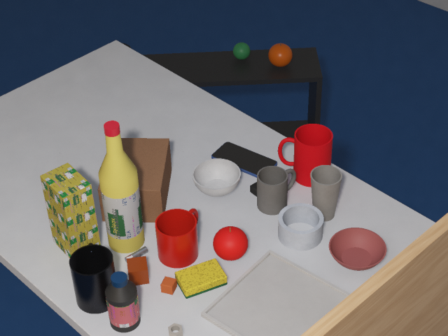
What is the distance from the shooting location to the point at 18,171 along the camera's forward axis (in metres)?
2.024

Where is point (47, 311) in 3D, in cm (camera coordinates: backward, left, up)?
(-293.9, 58.9, -47.9)

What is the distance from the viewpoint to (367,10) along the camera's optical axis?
4.437 meters

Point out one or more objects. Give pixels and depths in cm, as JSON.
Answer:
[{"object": "bottle", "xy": [120, 194], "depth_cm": 170.8}]

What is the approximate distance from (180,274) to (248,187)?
0.319 m

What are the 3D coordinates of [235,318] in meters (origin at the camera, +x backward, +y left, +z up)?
(-1.664, -0.022, -0.285)

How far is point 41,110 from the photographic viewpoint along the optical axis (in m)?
2.207

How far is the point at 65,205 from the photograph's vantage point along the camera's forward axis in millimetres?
1687

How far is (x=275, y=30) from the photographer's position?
14.126 ft

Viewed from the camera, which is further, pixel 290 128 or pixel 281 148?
pixel 290 128

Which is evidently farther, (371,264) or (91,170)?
(91,170)

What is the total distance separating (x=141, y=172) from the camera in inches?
73.43

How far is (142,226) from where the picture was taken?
180.3cm

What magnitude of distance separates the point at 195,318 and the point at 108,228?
0.879 feet

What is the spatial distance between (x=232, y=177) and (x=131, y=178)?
0.330 metres

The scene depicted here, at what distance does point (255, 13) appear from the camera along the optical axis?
4.437m

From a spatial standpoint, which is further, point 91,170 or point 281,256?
point 91,170

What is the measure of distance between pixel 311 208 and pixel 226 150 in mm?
310
